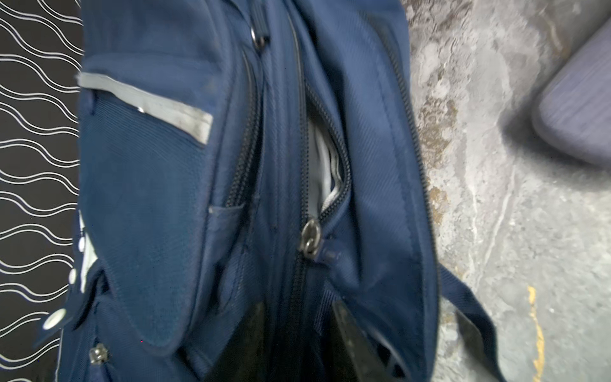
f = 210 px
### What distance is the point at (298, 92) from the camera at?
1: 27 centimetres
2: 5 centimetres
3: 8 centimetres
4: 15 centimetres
3

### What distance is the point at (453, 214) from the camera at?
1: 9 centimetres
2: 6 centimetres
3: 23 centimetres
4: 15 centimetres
4

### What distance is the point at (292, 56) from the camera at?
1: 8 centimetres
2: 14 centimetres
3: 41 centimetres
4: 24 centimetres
1

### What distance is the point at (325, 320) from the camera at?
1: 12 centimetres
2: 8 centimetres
2

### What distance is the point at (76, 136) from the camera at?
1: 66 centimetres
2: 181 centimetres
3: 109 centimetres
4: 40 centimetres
4

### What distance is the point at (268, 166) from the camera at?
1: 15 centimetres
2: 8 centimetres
2

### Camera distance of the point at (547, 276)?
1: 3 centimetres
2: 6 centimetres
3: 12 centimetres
3

